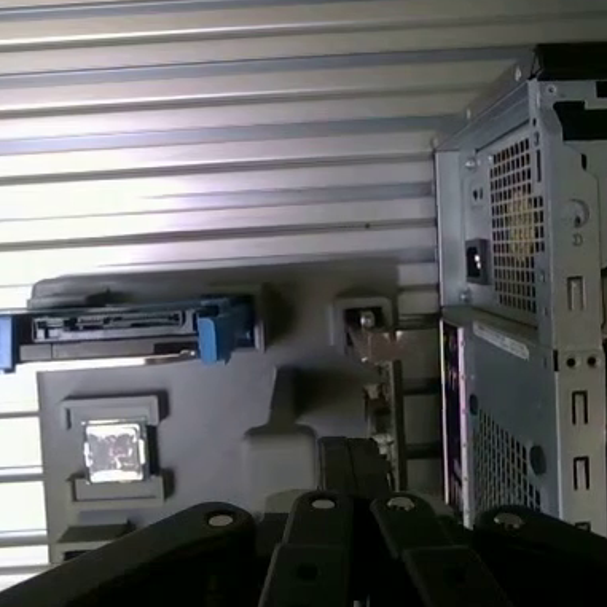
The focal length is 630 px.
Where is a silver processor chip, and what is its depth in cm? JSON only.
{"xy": [113, 443], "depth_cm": 36.2}
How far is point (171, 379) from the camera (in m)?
0.373
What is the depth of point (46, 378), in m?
0.371
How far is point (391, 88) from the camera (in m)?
0.379
